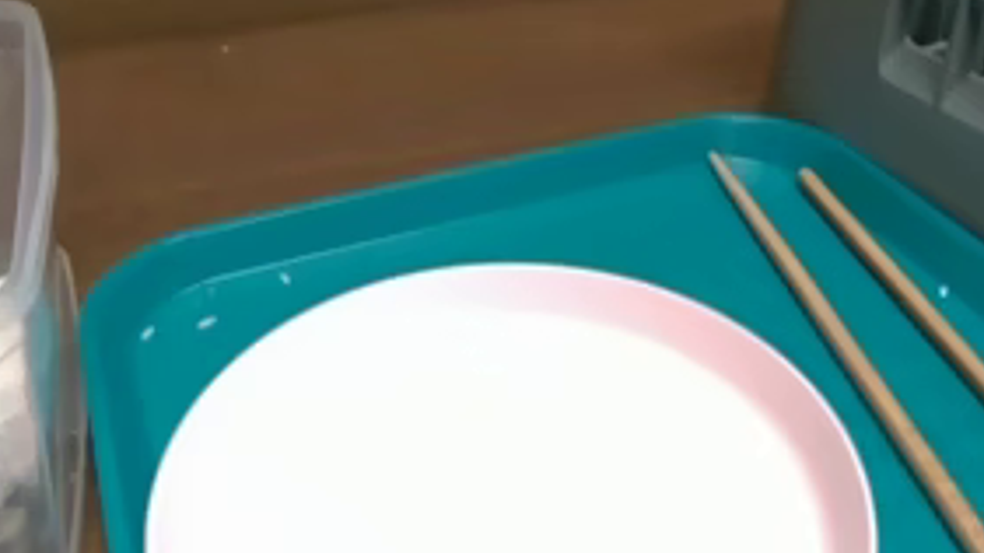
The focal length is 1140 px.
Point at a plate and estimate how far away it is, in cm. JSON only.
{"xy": [513, 540], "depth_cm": 30.2}
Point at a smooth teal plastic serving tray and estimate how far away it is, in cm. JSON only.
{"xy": [614, 204], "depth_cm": 45.1}
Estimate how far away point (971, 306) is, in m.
0.40
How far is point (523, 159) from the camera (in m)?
0.45
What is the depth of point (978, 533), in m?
0.31
